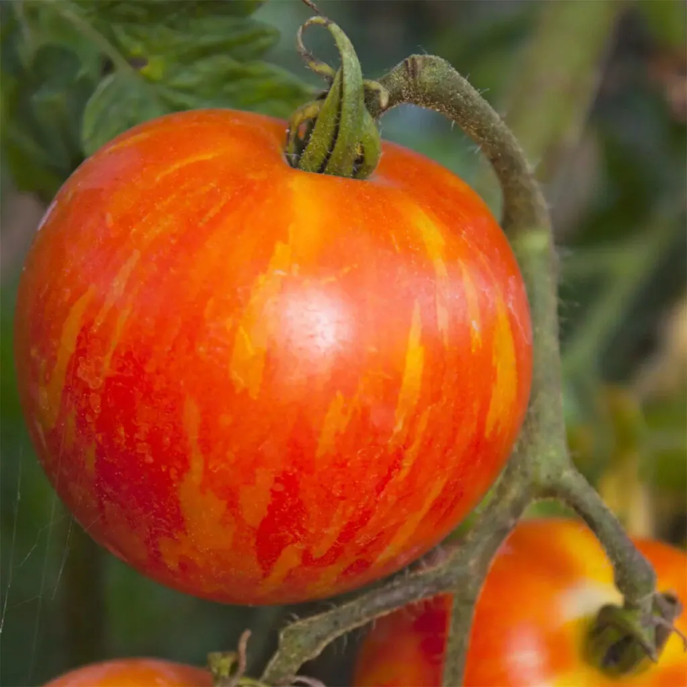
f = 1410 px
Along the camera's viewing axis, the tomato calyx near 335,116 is 7.1 inches out.
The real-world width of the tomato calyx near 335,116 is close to 0.5 inches.
